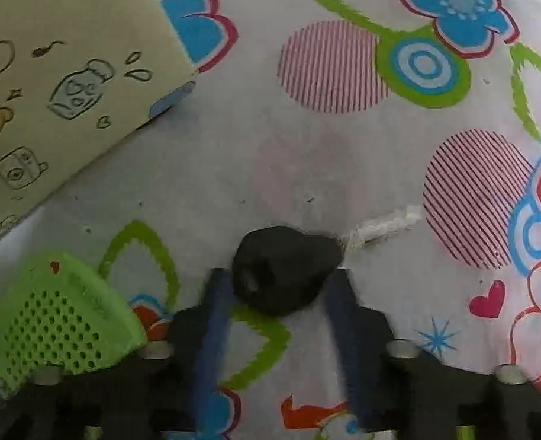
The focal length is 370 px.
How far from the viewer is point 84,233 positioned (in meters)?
0.135

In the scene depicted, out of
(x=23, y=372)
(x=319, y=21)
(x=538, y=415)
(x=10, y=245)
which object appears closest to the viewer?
(x=538, y=415)

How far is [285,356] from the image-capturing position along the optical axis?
4.80 inches

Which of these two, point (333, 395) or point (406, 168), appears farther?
point (406, 168)

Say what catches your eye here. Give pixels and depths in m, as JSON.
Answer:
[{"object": "tablecloth", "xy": [340, 150], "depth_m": 0.141}, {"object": "black key", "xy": [286, 269], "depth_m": 0.120}]

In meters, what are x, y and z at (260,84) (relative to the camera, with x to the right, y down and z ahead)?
(-0.005, -0.058, 0.150)

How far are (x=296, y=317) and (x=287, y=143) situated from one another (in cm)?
6.7

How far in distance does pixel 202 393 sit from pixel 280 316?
0.054 m

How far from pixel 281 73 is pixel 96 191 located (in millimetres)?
94

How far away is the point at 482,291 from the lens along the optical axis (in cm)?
12.5

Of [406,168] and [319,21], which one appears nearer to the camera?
[406,168]

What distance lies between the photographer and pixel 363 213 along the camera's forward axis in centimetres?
13.5

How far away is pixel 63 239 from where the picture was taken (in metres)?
0.134

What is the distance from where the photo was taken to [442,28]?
15.9cm

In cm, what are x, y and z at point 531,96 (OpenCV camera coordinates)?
(13.8, -6.2, 14.8)

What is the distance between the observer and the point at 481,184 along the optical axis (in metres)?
0.136

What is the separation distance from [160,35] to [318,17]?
9.4 cm

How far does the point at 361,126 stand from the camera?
0.144 metres
